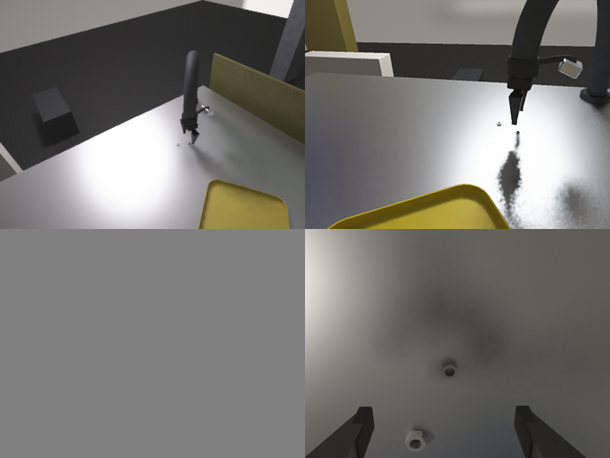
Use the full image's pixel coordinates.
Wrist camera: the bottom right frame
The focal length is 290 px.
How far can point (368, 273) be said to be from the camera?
16.1 centimetres

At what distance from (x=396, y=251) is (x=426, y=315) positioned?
4.1 centimetres

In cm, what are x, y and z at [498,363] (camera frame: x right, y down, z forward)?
(2.7, 1.3, 18.9)

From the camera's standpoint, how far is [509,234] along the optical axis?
159 millimetres

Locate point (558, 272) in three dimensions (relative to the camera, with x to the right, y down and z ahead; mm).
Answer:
(59, -41, 170)

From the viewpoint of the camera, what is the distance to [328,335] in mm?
173

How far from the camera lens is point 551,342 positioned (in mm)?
186

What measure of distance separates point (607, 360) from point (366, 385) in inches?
6.30

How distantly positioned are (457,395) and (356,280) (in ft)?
0.32

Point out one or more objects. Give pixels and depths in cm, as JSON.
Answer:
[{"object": "nut", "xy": [415, 444], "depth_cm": 20.5}]

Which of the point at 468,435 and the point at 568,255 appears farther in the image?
the point at 468,435

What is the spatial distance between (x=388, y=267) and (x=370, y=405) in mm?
93

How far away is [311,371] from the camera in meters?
0.18

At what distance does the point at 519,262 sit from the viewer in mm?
166

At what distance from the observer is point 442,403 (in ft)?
0.65

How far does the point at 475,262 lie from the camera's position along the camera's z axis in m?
0.16

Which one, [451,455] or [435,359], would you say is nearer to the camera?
[435,359]
